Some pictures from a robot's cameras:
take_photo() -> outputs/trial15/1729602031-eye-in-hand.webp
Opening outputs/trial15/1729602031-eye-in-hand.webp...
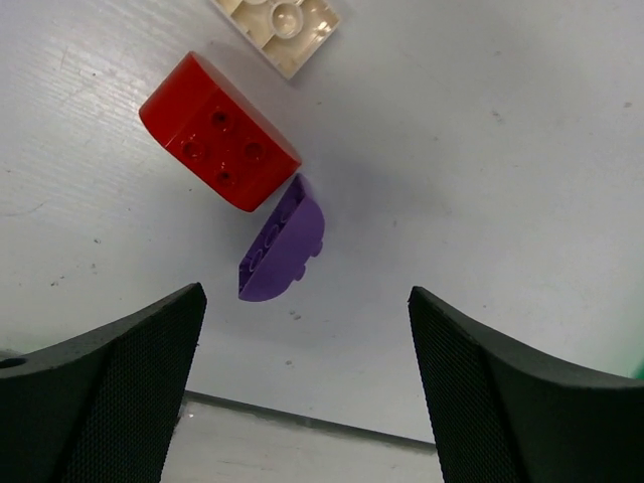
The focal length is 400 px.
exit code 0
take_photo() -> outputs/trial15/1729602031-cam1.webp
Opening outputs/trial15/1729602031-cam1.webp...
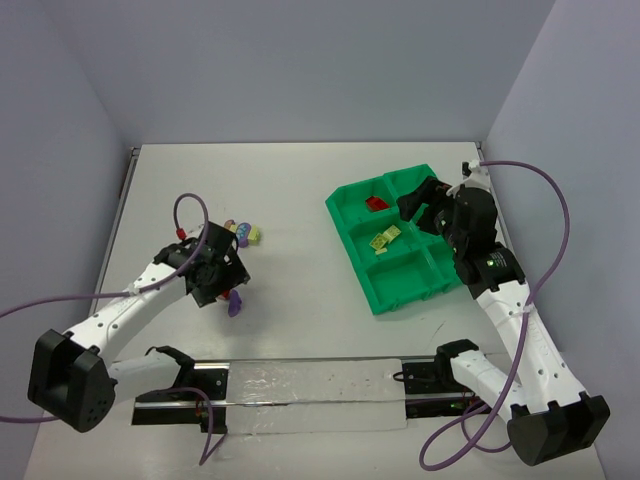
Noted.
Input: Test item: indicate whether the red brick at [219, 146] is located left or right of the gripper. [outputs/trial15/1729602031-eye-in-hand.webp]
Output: Left, I think.
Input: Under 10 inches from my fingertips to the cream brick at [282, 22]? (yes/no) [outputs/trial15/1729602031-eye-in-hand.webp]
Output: Yes
